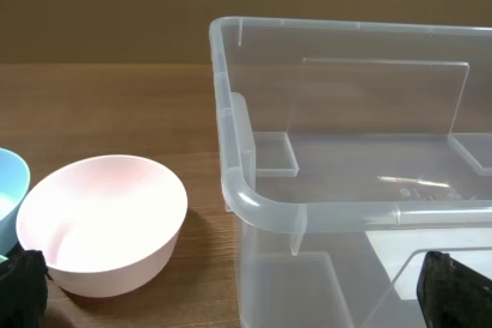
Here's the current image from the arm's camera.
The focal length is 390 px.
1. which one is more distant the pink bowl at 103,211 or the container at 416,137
the container
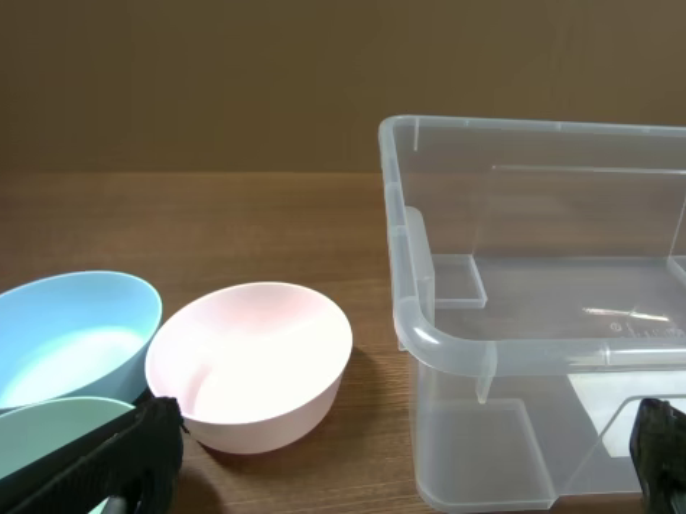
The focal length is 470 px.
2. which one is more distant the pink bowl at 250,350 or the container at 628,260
the container
